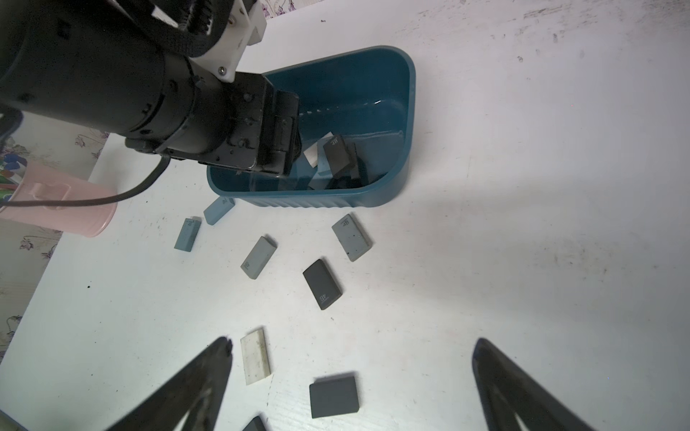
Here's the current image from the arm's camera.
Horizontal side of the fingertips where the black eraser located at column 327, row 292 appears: left
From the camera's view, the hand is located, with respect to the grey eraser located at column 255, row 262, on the right.
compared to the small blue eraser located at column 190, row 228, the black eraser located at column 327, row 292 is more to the right in this shot.
